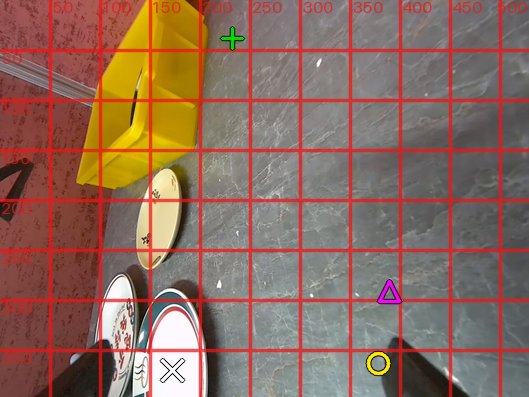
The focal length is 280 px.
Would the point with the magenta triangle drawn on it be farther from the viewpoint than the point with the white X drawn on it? no
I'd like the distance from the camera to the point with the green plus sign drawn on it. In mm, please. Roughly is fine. Looks like 410 millimetres.
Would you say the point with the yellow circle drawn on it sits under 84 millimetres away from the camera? no
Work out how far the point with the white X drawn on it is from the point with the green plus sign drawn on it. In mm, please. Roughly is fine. About 431 millimetres.
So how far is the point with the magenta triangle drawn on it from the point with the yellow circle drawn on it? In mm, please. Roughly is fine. That's roughly 43 millimetres.
